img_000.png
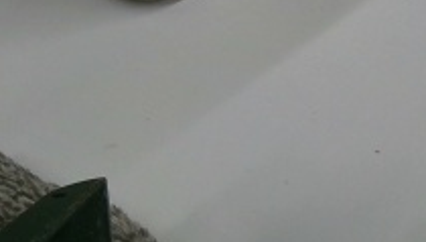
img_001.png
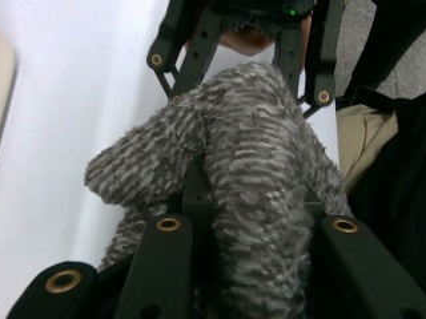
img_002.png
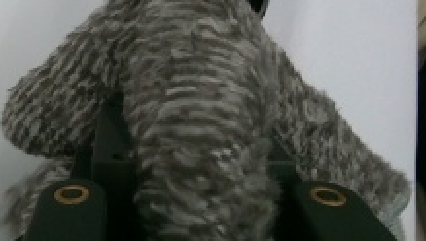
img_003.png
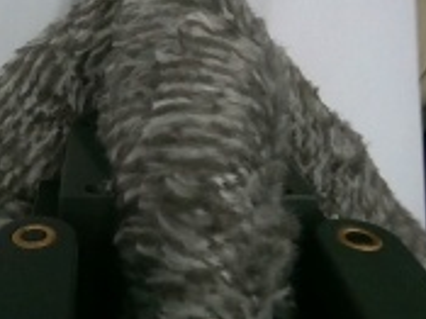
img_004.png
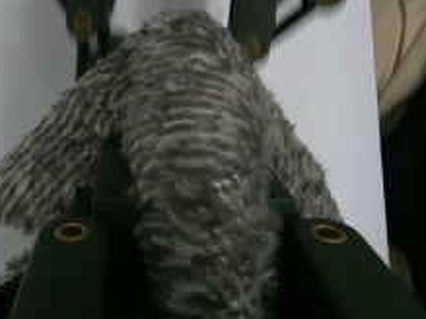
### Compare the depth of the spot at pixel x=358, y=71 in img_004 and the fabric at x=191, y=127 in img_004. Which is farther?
the spot at pixel x=358, y=71 in img_004

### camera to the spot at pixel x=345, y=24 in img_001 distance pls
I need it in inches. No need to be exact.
approx. 46 inches

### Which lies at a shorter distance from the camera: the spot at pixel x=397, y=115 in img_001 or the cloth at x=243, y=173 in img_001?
the cloth at x=243, y=173 in img_001

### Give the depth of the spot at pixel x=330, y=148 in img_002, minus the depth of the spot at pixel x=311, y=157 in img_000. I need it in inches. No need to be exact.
-3 inches

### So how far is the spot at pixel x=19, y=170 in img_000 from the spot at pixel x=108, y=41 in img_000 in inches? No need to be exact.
approx. 5 inches

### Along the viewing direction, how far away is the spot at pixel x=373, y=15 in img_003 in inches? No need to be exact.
approx. 9 inches

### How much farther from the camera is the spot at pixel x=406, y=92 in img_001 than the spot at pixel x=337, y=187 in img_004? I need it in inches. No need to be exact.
35 inches

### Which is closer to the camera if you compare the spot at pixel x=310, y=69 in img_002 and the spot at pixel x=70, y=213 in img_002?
the spot at pixel x=70, y=213 in img_002

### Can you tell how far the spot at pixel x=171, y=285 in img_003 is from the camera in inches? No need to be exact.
approx. 3 inches

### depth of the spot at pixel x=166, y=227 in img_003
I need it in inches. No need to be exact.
approx. 3 inches

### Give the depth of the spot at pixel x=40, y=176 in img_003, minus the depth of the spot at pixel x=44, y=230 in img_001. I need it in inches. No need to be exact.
-6 inches

